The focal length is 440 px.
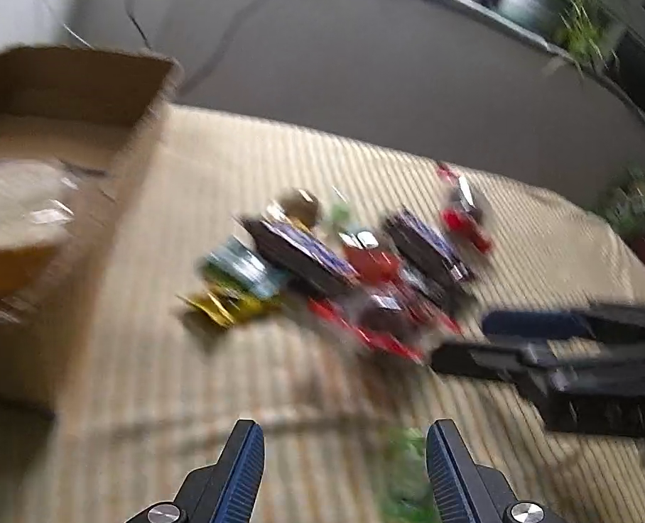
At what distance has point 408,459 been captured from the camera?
0.174m

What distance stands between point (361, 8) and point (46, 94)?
0.516 m

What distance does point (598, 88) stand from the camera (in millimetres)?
745

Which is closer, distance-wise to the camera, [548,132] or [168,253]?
[168,253]

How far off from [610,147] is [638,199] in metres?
0.148

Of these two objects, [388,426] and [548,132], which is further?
[548,132]

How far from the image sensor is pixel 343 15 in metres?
0.629

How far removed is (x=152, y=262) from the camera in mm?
220

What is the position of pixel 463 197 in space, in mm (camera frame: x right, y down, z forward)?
(113, -54, 340)

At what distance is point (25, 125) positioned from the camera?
0.275m

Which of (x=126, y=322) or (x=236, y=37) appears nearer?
(x=126, y=322)

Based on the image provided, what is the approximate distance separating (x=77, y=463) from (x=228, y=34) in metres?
0.664

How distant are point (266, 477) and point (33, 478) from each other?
90mm

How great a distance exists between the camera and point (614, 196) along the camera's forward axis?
929 millimetres

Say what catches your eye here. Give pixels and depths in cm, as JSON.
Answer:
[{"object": "small green wrapper", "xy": [408, 479], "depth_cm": 16.5}]

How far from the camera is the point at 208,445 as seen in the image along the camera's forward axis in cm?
15.3

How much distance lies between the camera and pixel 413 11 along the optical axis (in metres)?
0.634

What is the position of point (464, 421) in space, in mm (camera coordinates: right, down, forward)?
(72, 80, 201)
